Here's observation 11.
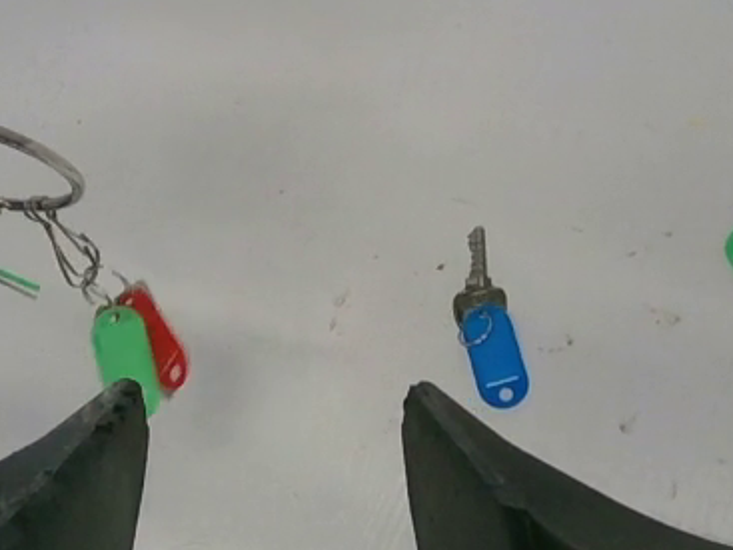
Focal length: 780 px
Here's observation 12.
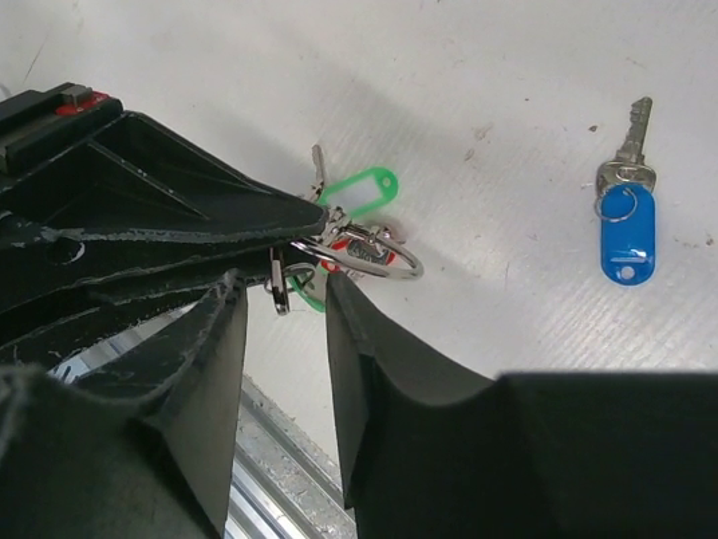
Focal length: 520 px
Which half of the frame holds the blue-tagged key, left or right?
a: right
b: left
a
